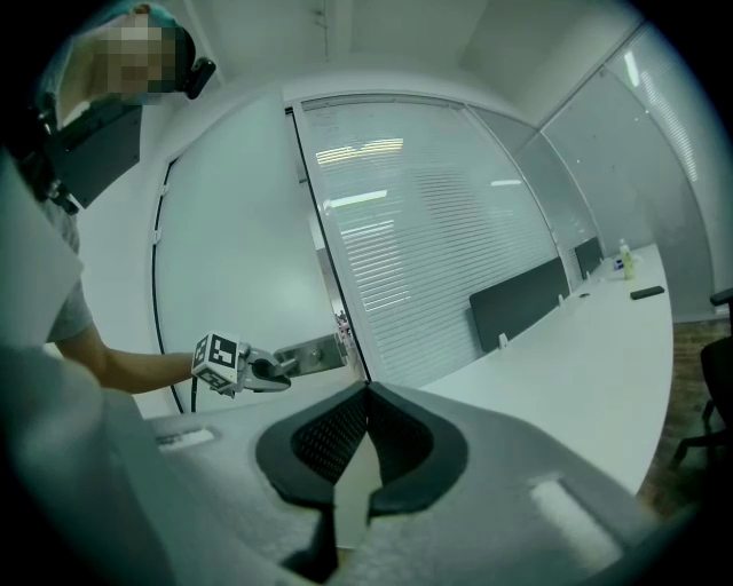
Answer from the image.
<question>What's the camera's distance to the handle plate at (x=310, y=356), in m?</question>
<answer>Somewhere near 0.346m.</answer>
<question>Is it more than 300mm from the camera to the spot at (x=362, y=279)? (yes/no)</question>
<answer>yes</answer>
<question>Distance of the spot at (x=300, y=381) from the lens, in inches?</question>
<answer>I'd say 20.4in.</answer>
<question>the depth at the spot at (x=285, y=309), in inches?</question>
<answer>Roughly 21.4in from the viewpoint.</answer>
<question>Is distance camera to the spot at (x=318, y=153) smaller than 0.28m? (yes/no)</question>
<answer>no</answer>
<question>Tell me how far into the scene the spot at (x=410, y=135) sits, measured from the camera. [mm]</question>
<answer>That's 701mm.</answer>
